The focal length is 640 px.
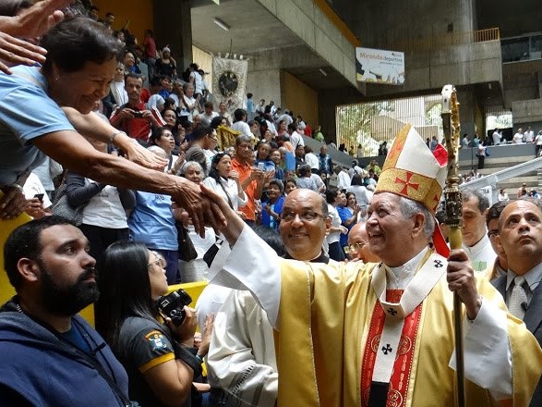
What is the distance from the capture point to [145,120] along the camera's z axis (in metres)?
6.54

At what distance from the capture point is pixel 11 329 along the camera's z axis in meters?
2.05

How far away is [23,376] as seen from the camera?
75.7 inches

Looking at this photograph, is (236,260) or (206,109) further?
(206,109)

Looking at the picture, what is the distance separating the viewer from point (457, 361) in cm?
223

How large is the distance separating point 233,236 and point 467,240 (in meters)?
2.83

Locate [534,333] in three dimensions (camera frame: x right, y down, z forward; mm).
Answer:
(1256, 619, 3031)

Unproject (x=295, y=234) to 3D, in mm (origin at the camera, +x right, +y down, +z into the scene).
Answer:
(128, 159, 3267)

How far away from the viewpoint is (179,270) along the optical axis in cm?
570

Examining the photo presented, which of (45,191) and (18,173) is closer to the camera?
(18,173)

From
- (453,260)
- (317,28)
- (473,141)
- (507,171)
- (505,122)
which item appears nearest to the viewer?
(453,260)

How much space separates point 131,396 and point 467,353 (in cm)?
139

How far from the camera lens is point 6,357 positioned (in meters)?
1.94

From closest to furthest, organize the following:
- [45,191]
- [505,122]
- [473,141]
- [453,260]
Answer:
[453,260] < [45,191] < [473,141] < [505,122]

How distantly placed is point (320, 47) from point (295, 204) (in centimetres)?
1926

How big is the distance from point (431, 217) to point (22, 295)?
1.64 m

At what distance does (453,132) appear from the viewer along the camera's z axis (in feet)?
7.80

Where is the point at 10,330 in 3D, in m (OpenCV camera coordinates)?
(-0.83, 0.41, 2.04)

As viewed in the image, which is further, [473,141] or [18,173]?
[473,141]

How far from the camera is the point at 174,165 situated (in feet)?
19.1

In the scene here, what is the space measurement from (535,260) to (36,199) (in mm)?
2464

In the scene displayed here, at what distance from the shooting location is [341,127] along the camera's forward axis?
29167 millimetres

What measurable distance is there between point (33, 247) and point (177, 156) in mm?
4267
